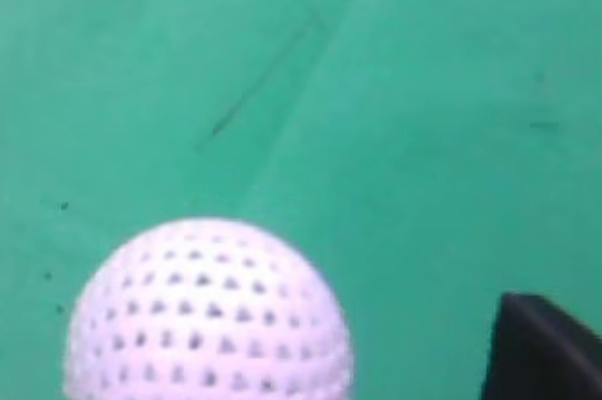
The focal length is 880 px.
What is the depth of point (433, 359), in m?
0.156
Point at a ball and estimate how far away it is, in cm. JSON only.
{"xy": [209, 346], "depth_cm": 10.9}
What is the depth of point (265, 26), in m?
0.163
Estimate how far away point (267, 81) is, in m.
0.161
